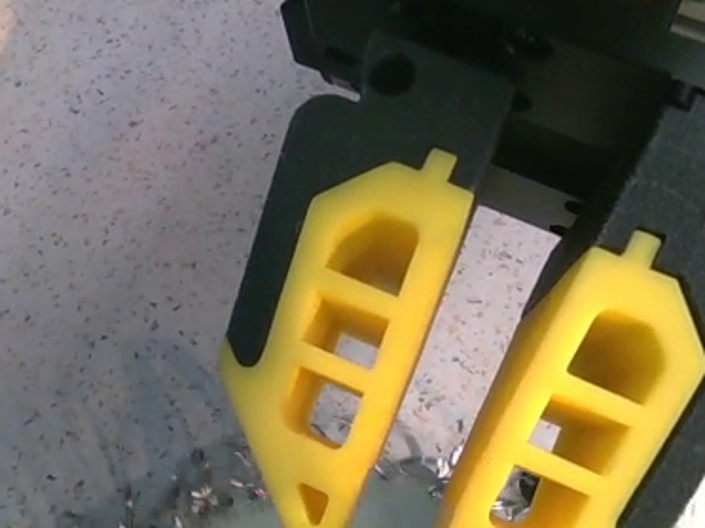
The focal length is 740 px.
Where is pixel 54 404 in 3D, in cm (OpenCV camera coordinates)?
(-11.8, 5.6, 28.6)

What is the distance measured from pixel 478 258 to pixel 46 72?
0.774 feet

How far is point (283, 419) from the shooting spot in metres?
0.103

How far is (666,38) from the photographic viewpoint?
0.308ft

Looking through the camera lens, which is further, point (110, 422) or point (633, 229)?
point (110, 422)

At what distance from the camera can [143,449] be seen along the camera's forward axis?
276 mm

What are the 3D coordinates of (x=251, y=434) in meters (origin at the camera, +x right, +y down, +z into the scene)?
(-0.015, 0.025, 0.104)

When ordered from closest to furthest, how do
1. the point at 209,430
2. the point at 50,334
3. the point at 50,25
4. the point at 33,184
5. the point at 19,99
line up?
the point at 209,430 < the point at 50,334 < the point at 33,184 < the point at 19,99 < the point at 50,25

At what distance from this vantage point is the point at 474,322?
30.2cm

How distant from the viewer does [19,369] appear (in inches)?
11.56

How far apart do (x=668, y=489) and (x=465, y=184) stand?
48mm

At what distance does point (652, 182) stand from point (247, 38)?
32.6cm

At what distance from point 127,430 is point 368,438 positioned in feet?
0.670

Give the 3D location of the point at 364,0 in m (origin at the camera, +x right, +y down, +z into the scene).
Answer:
(0.002, -0.037, 0.107)

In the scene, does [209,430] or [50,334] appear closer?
[209,430]

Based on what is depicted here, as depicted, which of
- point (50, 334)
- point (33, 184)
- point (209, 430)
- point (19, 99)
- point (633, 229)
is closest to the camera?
point (633, 229)

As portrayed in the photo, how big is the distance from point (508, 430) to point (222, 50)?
32.7cm

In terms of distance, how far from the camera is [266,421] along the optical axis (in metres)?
0.104

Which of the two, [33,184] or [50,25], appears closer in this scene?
[33,184]

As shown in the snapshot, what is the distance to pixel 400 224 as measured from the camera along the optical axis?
0.101 meters

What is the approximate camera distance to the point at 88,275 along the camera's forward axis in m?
0.316

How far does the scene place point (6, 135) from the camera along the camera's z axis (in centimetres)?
35.6

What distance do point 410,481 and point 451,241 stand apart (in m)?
0.190
